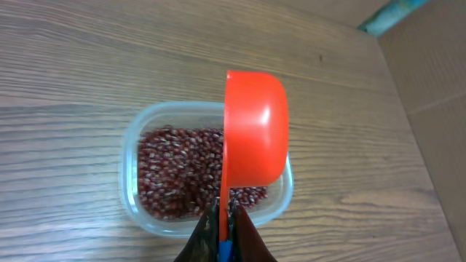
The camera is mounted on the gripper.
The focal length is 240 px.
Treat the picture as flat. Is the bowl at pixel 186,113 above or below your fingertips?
Above
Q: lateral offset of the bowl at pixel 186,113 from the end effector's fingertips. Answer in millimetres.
Left 43 mm
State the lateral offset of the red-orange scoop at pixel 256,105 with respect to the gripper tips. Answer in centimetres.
Right 1.1 cm
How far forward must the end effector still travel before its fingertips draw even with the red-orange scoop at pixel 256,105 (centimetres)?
About 2.2 cm
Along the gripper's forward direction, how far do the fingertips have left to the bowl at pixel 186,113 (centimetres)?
About 14.0 cm
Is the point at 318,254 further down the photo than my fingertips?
Yes
